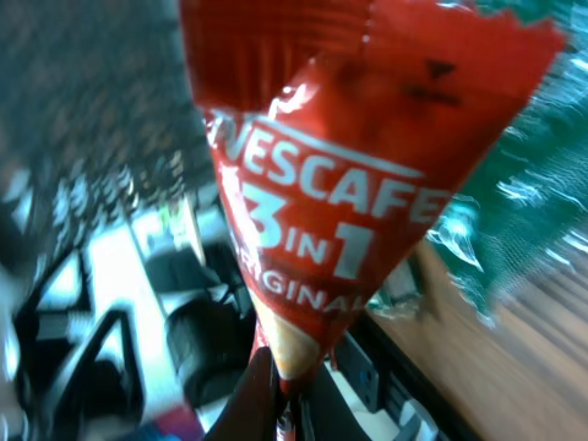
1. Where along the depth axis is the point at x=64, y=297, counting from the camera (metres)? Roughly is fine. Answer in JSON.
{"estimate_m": 0.33}
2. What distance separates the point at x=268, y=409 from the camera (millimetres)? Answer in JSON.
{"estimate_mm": 64}
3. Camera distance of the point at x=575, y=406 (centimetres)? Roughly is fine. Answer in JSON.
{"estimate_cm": 18}
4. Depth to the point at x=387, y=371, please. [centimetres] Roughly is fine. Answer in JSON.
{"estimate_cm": 30}
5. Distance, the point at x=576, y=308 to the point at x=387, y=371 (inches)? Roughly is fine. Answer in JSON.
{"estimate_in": 7}
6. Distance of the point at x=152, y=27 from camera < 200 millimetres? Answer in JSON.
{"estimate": false}
